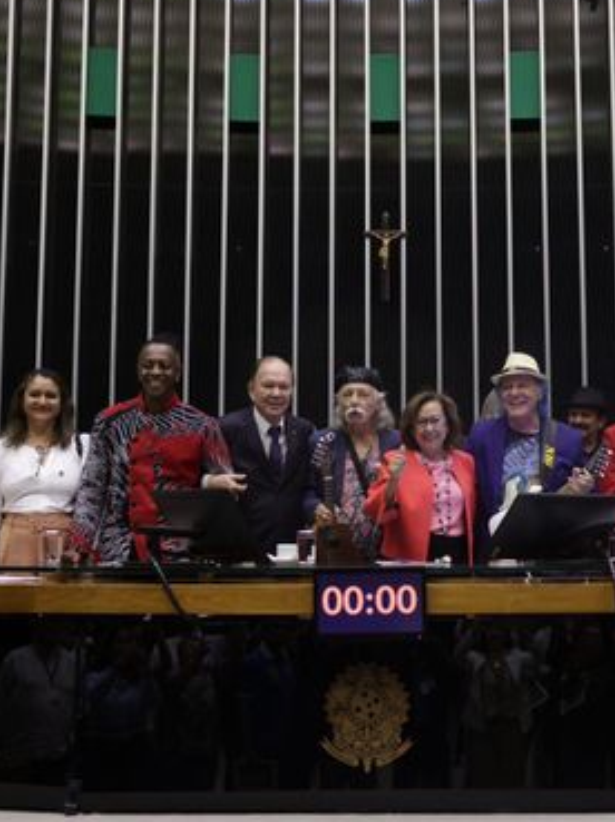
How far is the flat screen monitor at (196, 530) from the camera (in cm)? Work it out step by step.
Endpoints: (143, 531), (260, 539)
Actual size ≈ 31.4 cm
Size in pixels = √((260 − 143)² + (539 − 531)²) = 117 px
Focal length ≈ 1290 px
Depth = focal length × actual size / size in pixels = 1290 × 31.4 / 117 = 346.2 cm
